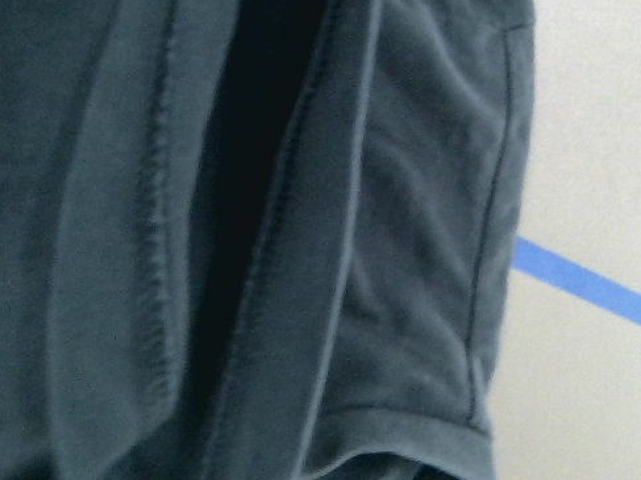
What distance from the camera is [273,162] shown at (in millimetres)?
151

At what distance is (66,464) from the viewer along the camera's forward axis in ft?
0.455

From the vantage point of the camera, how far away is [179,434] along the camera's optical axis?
14.9 centimetres

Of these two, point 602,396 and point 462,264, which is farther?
point 602,396

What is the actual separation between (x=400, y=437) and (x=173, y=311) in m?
0.067

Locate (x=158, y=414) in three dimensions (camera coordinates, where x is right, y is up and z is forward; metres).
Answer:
(-0.037, -0.041, 0.144)

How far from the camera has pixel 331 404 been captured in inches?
6.18

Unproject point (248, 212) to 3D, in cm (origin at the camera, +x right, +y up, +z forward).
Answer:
(-1.8, 0.7, 15.0)

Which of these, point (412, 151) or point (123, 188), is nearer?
point (123, 188)

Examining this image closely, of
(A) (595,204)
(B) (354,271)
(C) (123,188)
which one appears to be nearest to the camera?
(C) (123,188)

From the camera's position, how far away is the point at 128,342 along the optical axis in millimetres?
141

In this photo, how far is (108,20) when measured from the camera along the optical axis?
0.136 meters

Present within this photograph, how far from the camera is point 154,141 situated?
0.459ft

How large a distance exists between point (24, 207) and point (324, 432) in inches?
3.44

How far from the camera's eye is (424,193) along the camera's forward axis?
0.167 metres

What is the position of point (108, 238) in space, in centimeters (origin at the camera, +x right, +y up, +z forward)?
(-4.7, 0.0, 13.9)

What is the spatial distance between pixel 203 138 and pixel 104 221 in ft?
0.095

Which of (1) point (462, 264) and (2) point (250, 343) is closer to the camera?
(2) point (250, 343)

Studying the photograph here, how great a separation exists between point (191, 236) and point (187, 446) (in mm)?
51

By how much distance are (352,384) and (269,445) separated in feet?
0.088

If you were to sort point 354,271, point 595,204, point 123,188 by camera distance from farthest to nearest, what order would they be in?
1. point 595,204
2. point 354,271
3. point 123,188

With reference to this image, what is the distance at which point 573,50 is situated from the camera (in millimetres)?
190

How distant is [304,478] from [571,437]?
0.332ft
